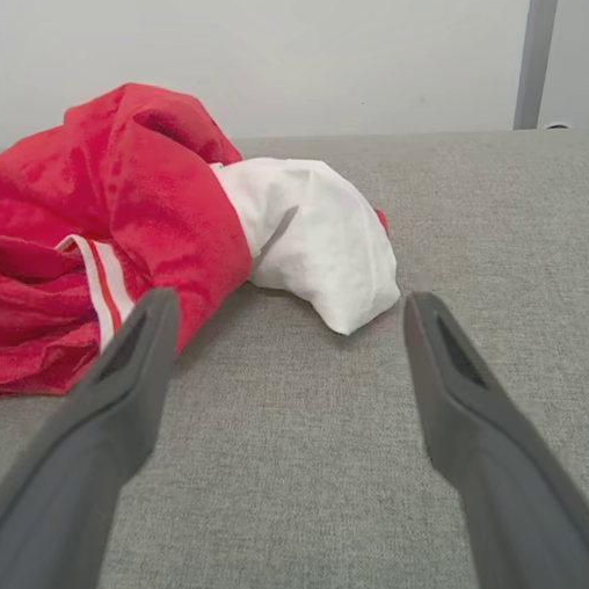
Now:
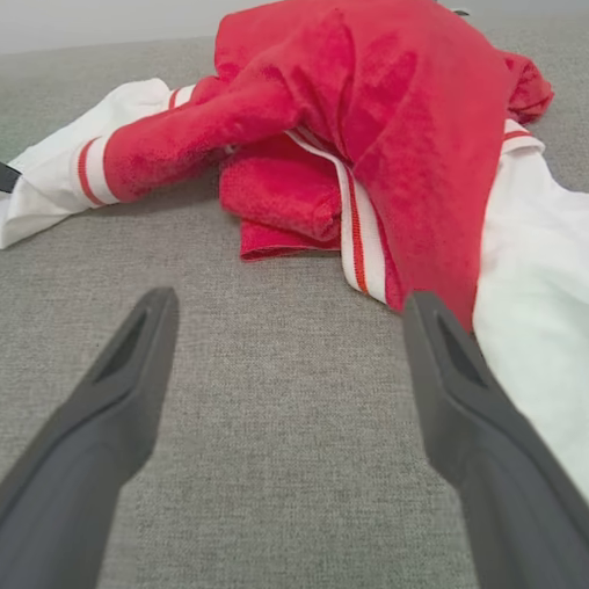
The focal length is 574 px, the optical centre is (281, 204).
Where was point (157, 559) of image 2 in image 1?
out of view
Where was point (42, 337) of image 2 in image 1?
[235, 420]
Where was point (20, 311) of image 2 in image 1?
[207, 390]
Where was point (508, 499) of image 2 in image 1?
on the gripper
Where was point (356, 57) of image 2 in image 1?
moved
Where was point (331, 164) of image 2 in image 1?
moved
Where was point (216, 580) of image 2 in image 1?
out of view
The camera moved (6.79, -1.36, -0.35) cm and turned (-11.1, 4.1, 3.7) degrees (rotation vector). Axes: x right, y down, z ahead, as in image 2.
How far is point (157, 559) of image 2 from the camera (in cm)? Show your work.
Match in image 1: out of view, so can't triangulate
Depth by eye: about 17.7 cm
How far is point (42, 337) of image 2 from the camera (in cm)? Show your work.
Match in image 1: (235, 420)
Lens distortion: small
Without the rotation = (235, 420) rotated by (11.1, -4.1, -3.7) degrees = (207, 305)
Shift in x = 207 - 42 = 165 px
Pixels from centre = 207 - 281 = -74 px
Depth = (focal length * move right - pixels from centre * move ahead) / shift = (574 * 6.79 - (-74) * (-0.35)) / 165 = (3897.46 - 25.9) / 165 = 3871.56 / 165 = 23.5 cm
